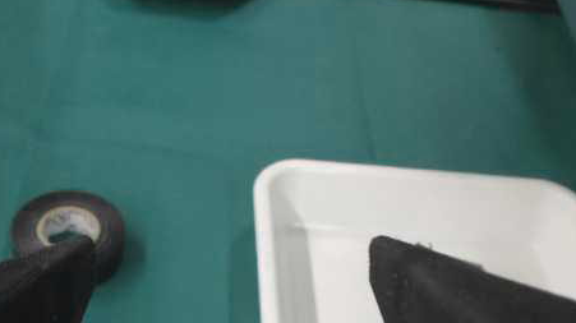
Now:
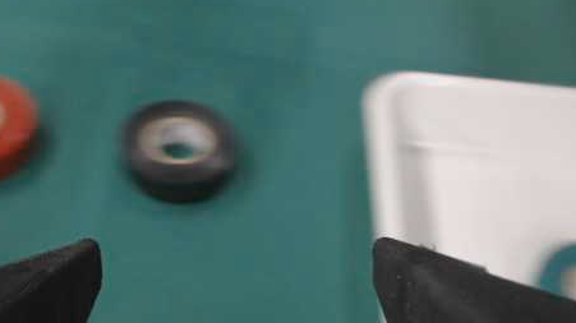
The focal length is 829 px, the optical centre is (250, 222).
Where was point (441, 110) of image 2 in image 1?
[320, 195]
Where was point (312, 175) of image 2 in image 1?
[199, 260]
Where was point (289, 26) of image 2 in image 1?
[177, 118]
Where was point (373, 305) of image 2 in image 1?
out of view
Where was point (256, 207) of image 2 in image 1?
[144, 292]
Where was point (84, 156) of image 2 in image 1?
out of view
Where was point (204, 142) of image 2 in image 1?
[93, 231]
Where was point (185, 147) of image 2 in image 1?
[75, 236]
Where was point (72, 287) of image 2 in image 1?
on the gripper
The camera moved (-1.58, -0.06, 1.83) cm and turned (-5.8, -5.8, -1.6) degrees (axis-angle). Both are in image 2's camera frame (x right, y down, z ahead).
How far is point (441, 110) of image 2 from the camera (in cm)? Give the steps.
Same point in image 1: (320, 195)
Lens distortion: small
With the camera's turn undone = (320, 195) rotated by (5.8, 5.8, 1.6) degrees = (408, 113)
Shift in x = 408 − 441 = -33 px
Pixels from centre = 408 − 250 = 158 px
Depth = (focal length × move right − pixels from centre × move ahead) ÷ shift = (829 × (-1.58) − 158 × 1.83) ÷ (-33) = (-1309.82 − 289.14) ÷ (-33) = -1598.96 ÷ (-33) = 48.5 cm
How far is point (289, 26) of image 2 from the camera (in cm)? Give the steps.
Same point in image 1: (177, 118)
Lens distortion: small
With the camera's turn undone = (177, 118) rotated by (5.8, 5.8, 1.6) degrees = (265, 31)
Shift in x = 265 − 289 = -24 px
Pixels from centre = 265 − 250 = 15 px
Depth = (focal length × move right − pixels from centre × move ahead) ÷ shift = (829 × (-1.58) − 15 × 1.83) ÷ (-24) = (-1309.82 − 27.45) ÷ (-24) = -1337.27 ÷ (-24) = 55.7 cm
